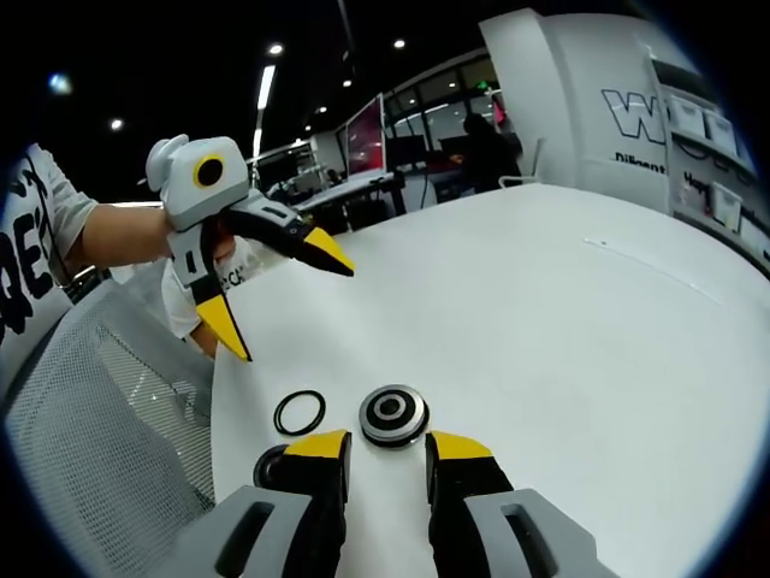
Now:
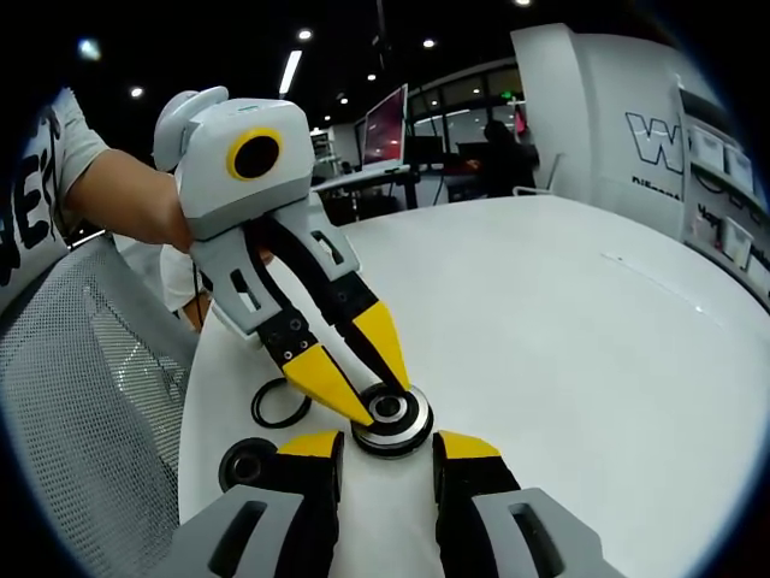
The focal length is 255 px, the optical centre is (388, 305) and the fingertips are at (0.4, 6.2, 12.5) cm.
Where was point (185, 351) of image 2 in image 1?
[202, 373]
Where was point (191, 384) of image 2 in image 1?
[214, 404]
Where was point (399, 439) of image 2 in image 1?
[402, 432]
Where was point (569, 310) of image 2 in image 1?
[555, 301]
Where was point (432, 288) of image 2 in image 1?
[424, 293]
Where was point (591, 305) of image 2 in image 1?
[576, 294]
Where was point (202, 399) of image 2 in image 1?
[226, 417]
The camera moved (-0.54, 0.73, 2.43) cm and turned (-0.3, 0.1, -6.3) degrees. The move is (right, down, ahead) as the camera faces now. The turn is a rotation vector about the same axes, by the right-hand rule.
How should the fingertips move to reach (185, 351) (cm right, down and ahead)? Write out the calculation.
Match in image 1: (202, 373)
Lens distortion: too large to triangulate
Estimated depth ≈ 21.3 cm
Right of the camera ≈ -22.4 cm
Down from the camera ≈ 5.0 cm
Offset = (right, down, depth) − fingertips = (-22.4, 5.0, 21.3) − (0.4, 6.2, 12.5) = (-22.8, -1.2, 8.8) cm
Between the fingers? no
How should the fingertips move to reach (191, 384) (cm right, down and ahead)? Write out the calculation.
Match in image 1: (214, 404)
Lens distortion: too large to triangulate
Estimated depth ≈ 16.8 cm
Right of the camera ≈ -17.4 cm
Down from the camera ≈ 7.0 cm
Offset = (right, down, depth) − fingertips = (-17.4, 7.0, 16.8) − (0.4, 6.2, 12.5) = (-17.8, 0.8, 4.3) cm
Between the fingers? no
